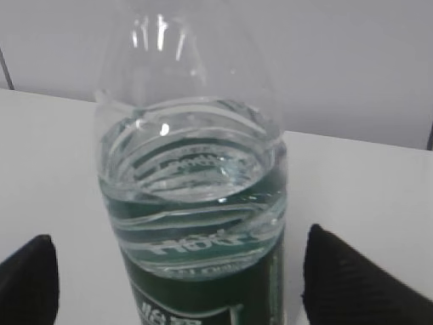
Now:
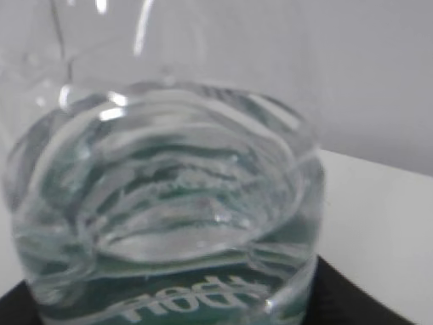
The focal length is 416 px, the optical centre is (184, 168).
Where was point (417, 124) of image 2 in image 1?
[318, 95]
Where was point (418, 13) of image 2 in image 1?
[308, 5]
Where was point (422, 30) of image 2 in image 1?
[312, 19]
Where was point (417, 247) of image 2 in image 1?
[319, 190]
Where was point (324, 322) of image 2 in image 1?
on the gripper
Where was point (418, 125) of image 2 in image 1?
[319, 96]
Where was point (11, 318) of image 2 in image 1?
on the gripper
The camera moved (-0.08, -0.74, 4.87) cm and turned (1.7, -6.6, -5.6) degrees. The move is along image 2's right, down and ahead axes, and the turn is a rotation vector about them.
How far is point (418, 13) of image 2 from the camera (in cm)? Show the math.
Match in image 1: (308, 5)
Lens distortion: small
Corrected for the turn = (308, 5) rotated by (-1.7, 6.6, 5.6) degrees = (376, 28)
Shift in x = 376 − 418 = -42 px
Pixels from centre = 376 − 184 = 192 px
Depth = (focal length × move right − pixels from centre × move ahead) ÷ shift = (416 × (-0.08) − 192 × 4.87) ÷ (-42) = (-33.28 − 935.04) ÷ (-42) = -968.32 ÷ (-42) = 23.1 cm
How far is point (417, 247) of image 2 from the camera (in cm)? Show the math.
Match in image 1: (319, 190)
Lens distortion: small
Corrected for the turn = (319, 190) rotated by (-1.7, 6.6, 5.6) degrees = (371, 220)
Shift in x = 371 − 417 = -46 px
Pixels from centre = 371 − 184 = 187 px
Depth = (focal length × move right − pixels from centre × move ahead) ÷ shift = (416 × (-0.08) − 187 × 4.87) ÷ (-46) = (-33.28 − 910.69) ÷ (-46) = -943.97 ÷ (-46) = 20.5 cm
